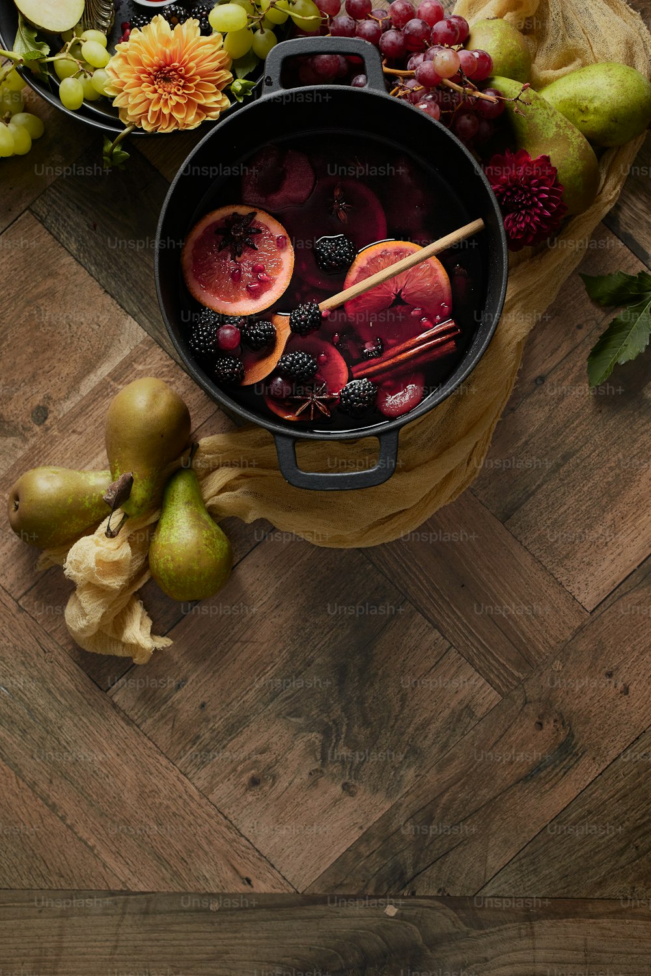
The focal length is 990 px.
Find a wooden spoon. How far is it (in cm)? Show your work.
Position in the image: (351, 293)
Endpoints: (244, 367), (480, 218)
Apparent size = sqrt((480 - 244)^2 + (367 - 218)^2) = 279 px
Actual size ≈ 18.7 cm
Depth = focal length * actual size / apparent size = 990 * 18.7 / 279 = 66.4 cm
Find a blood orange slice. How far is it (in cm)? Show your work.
Position in the image: (237, 261)
Endpoints: (185, 280), (290, 241)
Apparent size = sqrt((290 - 185)^2 + (280 - 241)^2) = 112 px
Actual size ≈ 7.8 cm
Depth = focal length * actual size / apparent size = 990 * 7.8 / 112 = 68.9 cm
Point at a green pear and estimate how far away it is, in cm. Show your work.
Position in the image: (146, 439)
Endpoints: (137, 515), (152, 377)
Apparent size = sqrt((152 - 137)^2 + (515 - 377)^2) = 139 px
Actual size ≈ 9.7 cm
Depth = focal length * actual size / apparent size = 990 * 9.7 / 139 = 69.1 cm
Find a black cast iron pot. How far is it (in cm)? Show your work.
Position in the image: (334, 119)
Endpoints: (316, 37), (346, 486)
Apparent size = sqrt((346 - 316)^2 + (486 - 37)^2) = 450 px
Actual size ≈ 30.3 cm
Depth = focal length * actual size / apparent size = 990 * 30.3 / 450 = 66.7 cm
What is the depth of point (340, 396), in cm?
67.8
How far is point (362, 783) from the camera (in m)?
0.747
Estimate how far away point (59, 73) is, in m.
0.676
